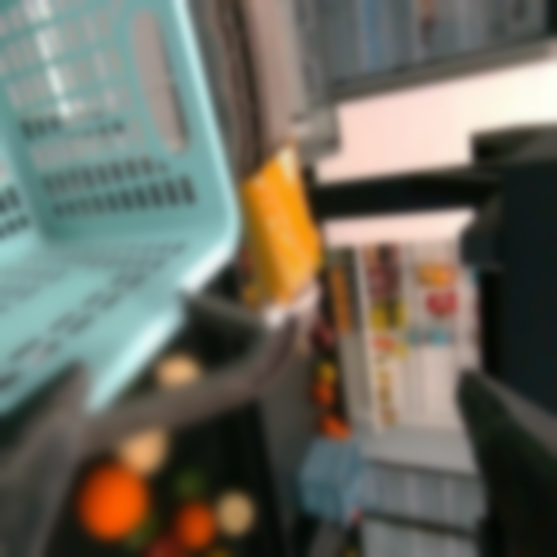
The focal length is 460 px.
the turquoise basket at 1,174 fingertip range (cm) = 38.0
